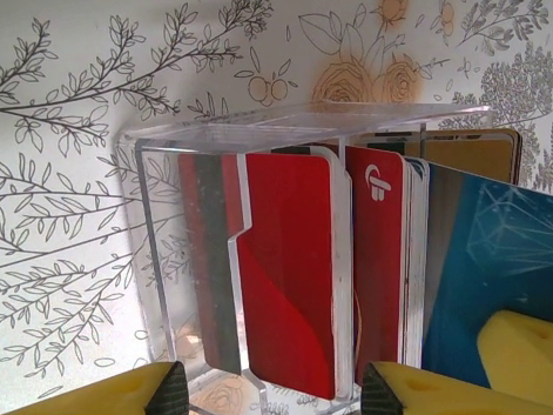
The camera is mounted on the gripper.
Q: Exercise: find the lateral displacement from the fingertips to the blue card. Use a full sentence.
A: The sideways correction needed to align the end effector with the blue card is 6.8 cm to the right.
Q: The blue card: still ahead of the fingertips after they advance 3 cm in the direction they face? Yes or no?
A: yes
